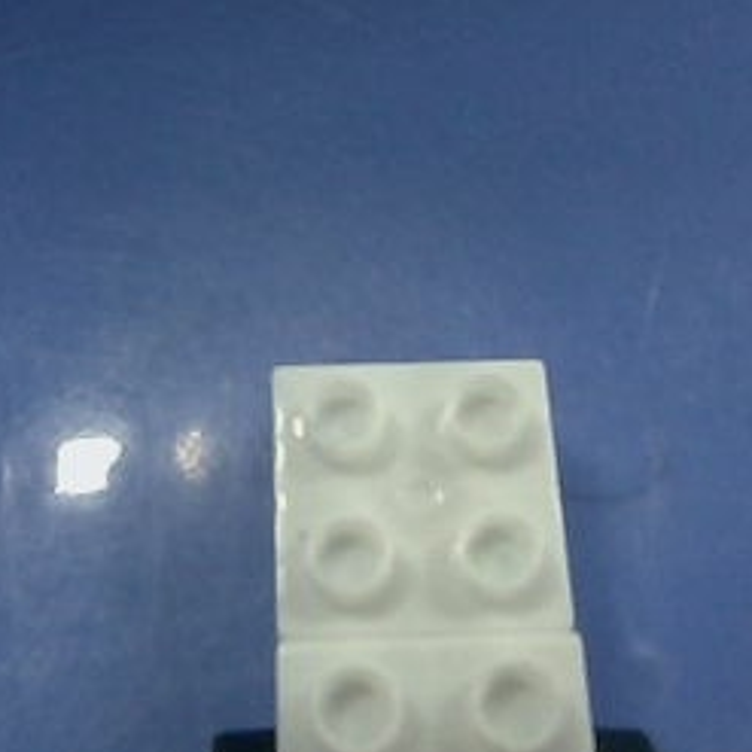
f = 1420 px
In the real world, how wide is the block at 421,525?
About 1.2 in across.

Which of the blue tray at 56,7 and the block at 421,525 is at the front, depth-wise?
The block is closer to the camera.

